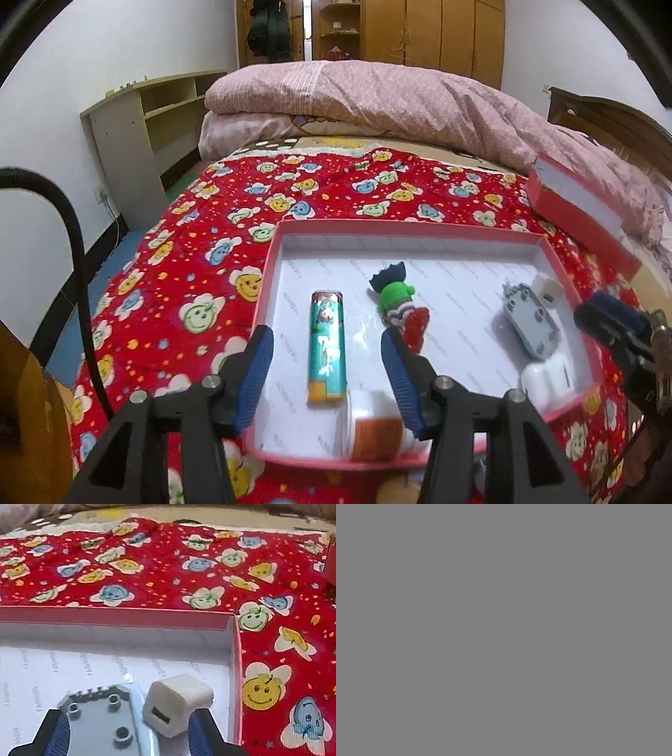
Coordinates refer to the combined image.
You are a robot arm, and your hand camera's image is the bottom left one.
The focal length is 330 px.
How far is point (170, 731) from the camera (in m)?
0.165
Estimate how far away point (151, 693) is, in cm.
17.2
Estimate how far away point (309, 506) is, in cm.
52.6
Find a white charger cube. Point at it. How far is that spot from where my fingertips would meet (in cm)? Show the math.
Where the fingertips would meet: at (132, 724), depth ≈ 12.9 cm
White charger cube: at (176, 704), depth ≈ 16.4 cm
Forward = object depth − fingertip depth = 16.4 − 12.9 = 3.5 cm
Right of the fingertips ≈ 2.2 cm
Down from the fingertips ≈ 0.0 cm
Total distance = √(forward² + right² + down²) = √(3.5² + 2.2² + 0.0²) = 4.1 cm
